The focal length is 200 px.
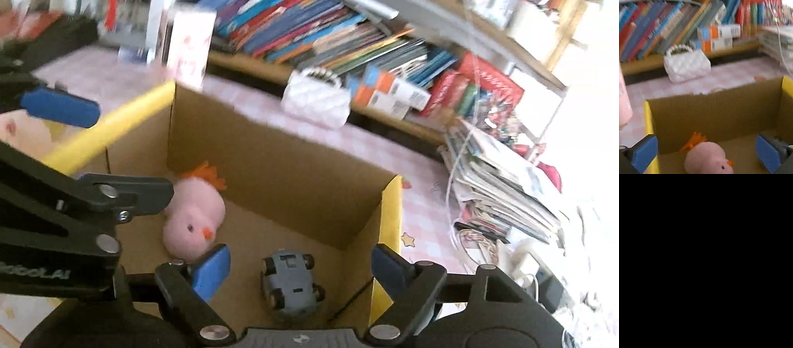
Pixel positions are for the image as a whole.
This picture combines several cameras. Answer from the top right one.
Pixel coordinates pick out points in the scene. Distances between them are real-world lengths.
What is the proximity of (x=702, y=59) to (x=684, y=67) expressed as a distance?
0.219 ft

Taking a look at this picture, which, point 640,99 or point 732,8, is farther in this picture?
point 732,8

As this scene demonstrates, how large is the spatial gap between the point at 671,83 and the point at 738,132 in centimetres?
28.1

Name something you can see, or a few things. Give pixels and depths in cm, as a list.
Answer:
- cardboard box (715,110): 31.3 cm
- white quilted purse (687,65): 55.8 cm
- pink plush chick (710,165): 26.3 cm

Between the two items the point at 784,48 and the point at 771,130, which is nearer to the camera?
the point at 771,130

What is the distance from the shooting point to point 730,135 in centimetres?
35.2

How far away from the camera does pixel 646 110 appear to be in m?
0.256

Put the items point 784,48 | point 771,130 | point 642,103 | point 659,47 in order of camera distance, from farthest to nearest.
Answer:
point 659,47 → point 784,48 → point 642,103 → point 771,130

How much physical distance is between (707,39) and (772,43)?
21.4 centimetres

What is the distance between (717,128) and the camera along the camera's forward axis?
33.1 cm

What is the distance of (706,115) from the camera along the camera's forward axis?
1.025ft

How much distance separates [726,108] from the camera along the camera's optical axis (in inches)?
12.52

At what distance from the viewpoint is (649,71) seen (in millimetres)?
619

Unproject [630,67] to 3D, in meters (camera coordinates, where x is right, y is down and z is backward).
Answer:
(-0.239, -0.063, -0.596)

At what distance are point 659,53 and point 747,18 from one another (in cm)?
36.8

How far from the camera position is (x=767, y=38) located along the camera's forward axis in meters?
0.653

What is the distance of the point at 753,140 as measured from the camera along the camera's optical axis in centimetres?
35.5

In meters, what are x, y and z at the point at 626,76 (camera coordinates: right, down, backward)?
(-0.252, -0.033, -0.596)
